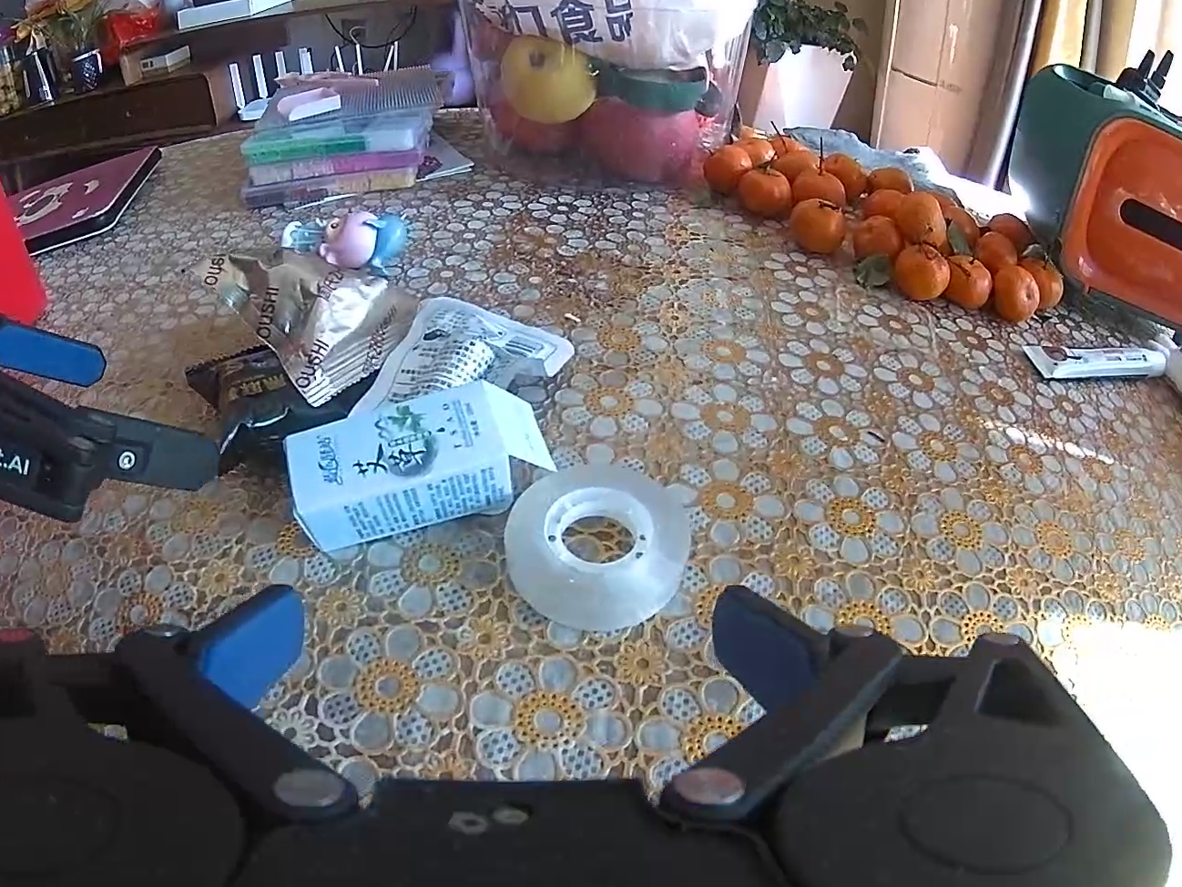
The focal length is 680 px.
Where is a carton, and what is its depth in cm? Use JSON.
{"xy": [433, 458], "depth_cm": 20.7}
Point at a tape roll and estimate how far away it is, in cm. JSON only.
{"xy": [584, 594], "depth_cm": 20.0}
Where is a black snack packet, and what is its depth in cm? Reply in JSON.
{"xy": [255, 401], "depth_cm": 23.8}
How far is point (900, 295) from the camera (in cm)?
33.1
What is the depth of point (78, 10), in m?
1.572
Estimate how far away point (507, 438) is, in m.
0.214
